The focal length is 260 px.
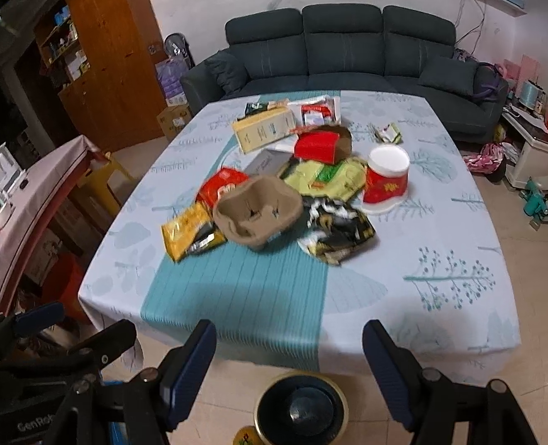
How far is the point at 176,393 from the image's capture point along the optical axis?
64mm

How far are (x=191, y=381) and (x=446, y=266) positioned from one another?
29.3 centimetres

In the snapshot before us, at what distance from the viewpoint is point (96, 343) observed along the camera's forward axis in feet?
0.328

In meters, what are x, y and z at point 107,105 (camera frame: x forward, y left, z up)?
(2.008, 1.710, 1.270)

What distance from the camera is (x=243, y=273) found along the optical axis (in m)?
0.298

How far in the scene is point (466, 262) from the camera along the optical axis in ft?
0.808

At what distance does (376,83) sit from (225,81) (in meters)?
0.983

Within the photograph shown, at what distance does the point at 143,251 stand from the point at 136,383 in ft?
1.095

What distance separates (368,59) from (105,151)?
9.482 feet

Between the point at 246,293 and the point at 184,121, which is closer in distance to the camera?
the point at 246,293

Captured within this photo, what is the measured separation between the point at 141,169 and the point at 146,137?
0.589m

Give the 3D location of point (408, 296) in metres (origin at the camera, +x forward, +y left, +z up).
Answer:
(0.237, -0.145, -0.077)

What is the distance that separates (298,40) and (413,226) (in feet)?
6.118

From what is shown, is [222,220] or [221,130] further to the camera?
[221,130]

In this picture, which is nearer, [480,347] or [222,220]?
[480,347]

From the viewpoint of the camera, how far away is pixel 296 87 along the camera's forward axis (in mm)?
1490

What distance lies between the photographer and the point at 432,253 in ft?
0.869

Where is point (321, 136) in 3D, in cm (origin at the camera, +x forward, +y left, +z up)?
(35.6, -6.8, 12.9)

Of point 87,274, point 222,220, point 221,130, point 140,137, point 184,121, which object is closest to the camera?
point 222,220

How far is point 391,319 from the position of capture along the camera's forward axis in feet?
0.741

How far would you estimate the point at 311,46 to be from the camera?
155.8 cm

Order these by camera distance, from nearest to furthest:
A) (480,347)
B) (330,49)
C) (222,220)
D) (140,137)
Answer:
(480,347), (222,220), (330,49), (140,137)

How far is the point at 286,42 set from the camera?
1.565 meters
